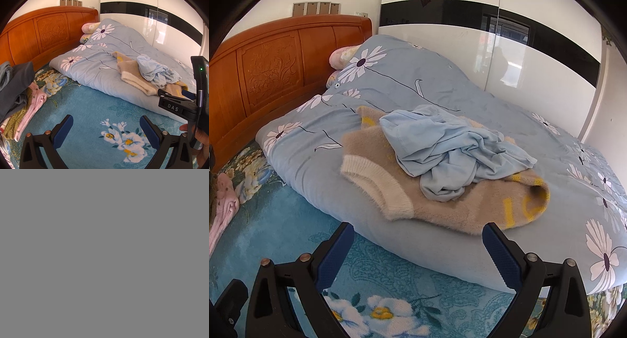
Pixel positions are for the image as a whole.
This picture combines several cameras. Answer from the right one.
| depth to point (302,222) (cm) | 25 |
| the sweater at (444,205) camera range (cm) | 22 |
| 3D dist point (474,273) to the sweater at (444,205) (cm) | 11 |
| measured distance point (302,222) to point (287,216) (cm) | 5 |
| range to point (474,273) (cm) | 19 |
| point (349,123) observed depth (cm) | 41 |
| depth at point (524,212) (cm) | 23 |
